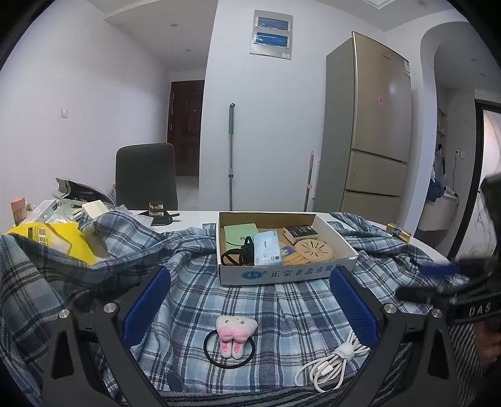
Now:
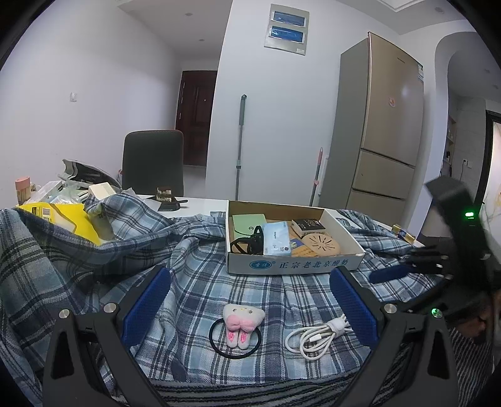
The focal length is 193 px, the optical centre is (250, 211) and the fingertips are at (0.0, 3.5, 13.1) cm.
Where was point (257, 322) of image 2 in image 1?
[249, 332]
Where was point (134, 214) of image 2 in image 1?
[126, 231]
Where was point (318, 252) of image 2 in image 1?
[310, 258]
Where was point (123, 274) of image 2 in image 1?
[118, 290]
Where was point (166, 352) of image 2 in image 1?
[162, 364]
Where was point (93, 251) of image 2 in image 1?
[87, 270]
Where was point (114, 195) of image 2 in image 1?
[106, 213]
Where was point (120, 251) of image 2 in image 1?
[113, 269]
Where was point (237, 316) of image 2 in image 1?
[229, 327]
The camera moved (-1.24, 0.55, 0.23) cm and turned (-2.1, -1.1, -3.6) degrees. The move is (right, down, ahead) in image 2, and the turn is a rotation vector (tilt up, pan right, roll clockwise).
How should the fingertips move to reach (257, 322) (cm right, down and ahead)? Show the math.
Match in image 1: (249, 332)
Lens distortion: too large to triangulate
Estimated depth ≈ 17.9 cm
Right of the camera ≈ 0.7 cm
Down from the camera ≈ 11.8 cm
Offset = (right, down, depth) - fingertips = (0.7, 11.8, 17.9) - (0.0, 3.5, 13.1) = (0.7, 8.3, 4.8) cm
Between the fingers? no
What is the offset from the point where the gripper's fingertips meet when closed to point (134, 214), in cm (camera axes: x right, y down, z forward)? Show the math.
Match in image 1: (126, 231)
Lens distortion: too large to triangulate
Estimated depth ≈ 27.7 cm
Right of the camera ≈ -19.2 cm
Down from the camera ≈ 0.6 cm
Offset = (right, down, depth) - fingertips = (-19.2, 0.6, 27.7) - (0.0, 3.5, 13.1) = (-19.2, -2.9, 14.6) cm
Between the fingers? no
